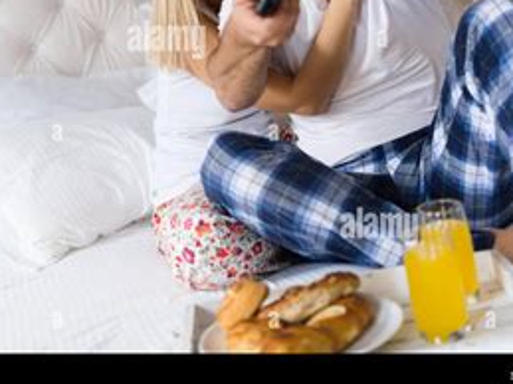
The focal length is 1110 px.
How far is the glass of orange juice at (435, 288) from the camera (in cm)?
108.6
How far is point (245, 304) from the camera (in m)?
1.12
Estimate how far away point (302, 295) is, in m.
1.10
